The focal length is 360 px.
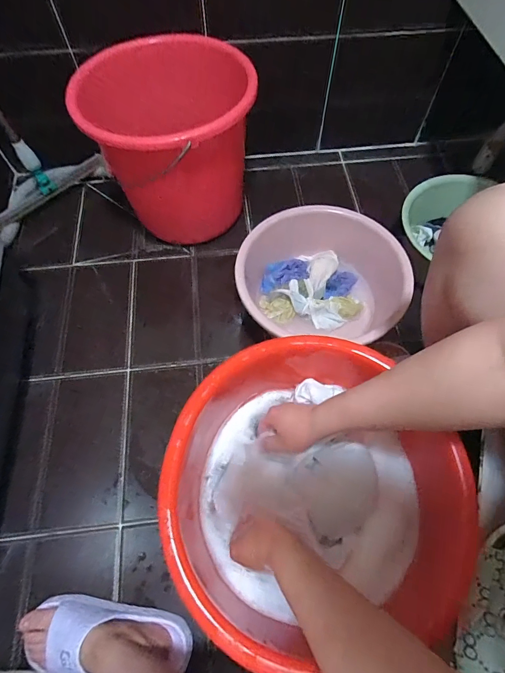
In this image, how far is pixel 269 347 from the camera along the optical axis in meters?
0.47

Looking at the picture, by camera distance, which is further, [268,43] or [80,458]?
[268,43]

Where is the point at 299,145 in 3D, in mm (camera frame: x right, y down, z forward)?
(154, -622, 1184)

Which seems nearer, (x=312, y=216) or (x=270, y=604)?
(x=270, y=604)

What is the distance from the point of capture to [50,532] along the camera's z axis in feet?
2.13

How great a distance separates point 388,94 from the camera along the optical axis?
50.22 inches

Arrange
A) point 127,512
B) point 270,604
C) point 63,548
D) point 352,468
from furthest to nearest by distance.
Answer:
1. point 63,548
2. point 127,512
3. point 352,468
4. point 270,604

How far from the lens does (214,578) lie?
0.45 meters

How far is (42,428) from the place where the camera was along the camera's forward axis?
740 mm

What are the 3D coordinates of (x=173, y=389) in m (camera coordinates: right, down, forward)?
(-0.165, 0.112, 0.754)

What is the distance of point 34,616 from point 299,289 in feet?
2.43

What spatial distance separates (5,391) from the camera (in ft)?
2.37

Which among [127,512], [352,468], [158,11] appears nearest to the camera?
[352,468]

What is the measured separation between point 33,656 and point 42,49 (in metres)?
1.19

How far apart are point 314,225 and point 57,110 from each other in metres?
0.73

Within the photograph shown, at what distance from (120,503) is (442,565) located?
53.1 centimetres

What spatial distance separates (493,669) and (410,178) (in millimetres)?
1173

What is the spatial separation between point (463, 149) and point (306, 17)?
58.2cm

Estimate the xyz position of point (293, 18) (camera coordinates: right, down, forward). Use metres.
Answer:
(0.104, -0.793, 0.914)

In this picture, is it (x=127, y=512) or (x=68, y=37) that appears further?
(x=68, y=37)

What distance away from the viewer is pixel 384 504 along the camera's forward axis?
1.550 ft

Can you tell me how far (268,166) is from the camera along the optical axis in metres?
1.09

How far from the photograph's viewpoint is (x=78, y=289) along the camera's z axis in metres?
1.43
